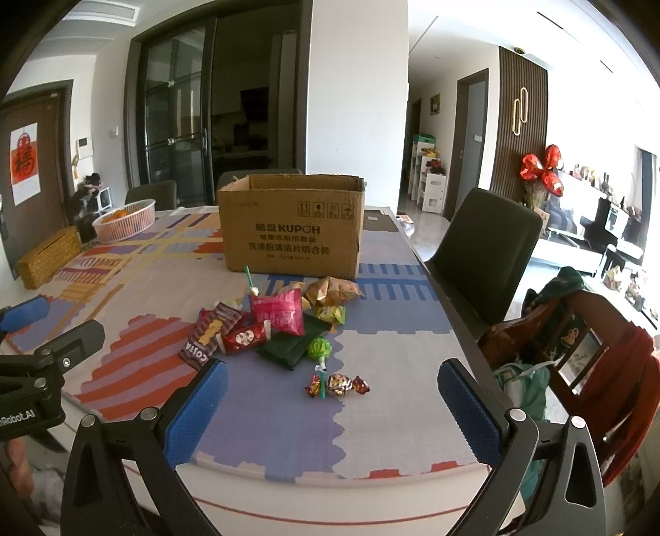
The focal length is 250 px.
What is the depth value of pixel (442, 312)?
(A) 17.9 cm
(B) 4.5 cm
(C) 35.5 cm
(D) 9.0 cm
(C) 35.5 cm
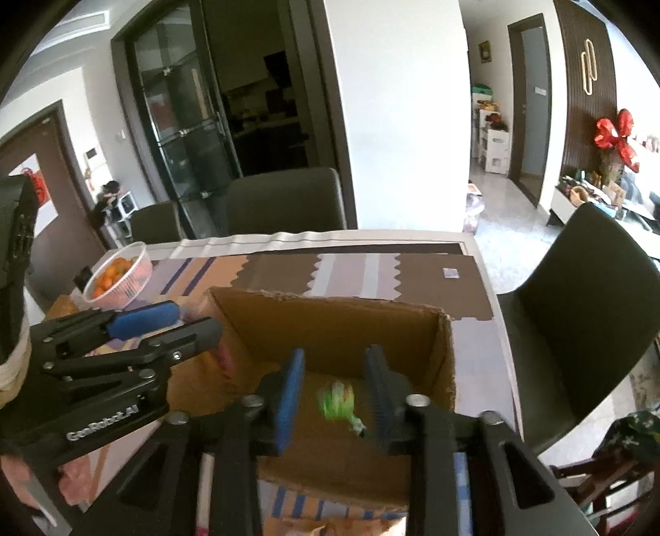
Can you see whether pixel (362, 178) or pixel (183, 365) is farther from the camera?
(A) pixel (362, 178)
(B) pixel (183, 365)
(A) pixel (362, 178)
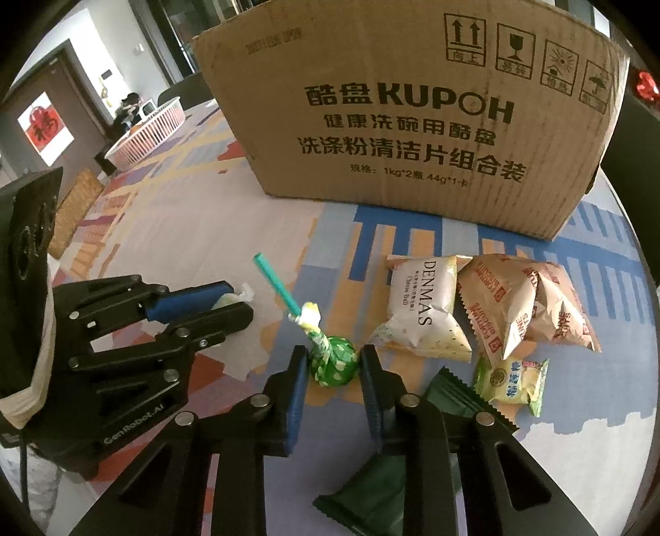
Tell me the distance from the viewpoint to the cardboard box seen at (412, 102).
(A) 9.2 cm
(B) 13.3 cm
(A) 9.2 cm
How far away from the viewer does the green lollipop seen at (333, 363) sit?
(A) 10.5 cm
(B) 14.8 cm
(A) 10.5 cm
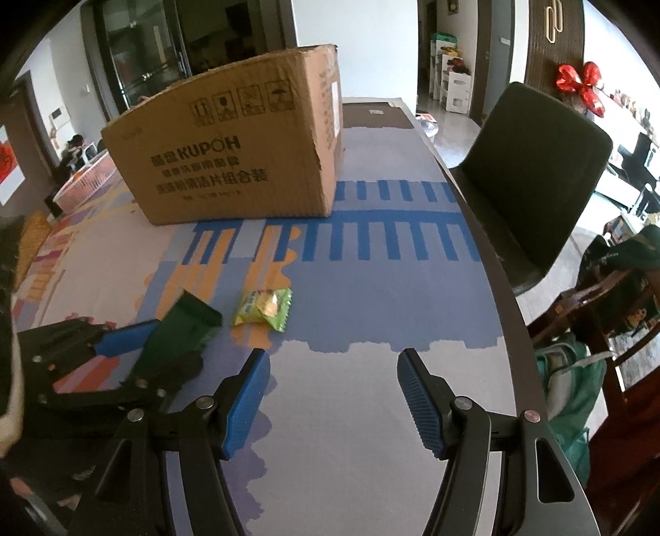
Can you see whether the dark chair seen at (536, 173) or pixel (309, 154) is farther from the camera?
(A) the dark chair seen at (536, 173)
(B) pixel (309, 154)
(A) the dark chair seen at (536, 173)
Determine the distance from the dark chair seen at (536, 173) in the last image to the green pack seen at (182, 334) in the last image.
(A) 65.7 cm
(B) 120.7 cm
(A) 65.7 cm
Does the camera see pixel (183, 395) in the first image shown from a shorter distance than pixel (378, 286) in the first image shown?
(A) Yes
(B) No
(A) Yes
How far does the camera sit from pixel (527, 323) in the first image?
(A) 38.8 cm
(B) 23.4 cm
(A) 38.8 cm
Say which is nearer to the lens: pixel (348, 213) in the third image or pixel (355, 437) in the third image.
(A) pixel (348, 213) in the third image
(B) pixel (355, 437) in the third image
(B) pixel (355, 437) in the third image
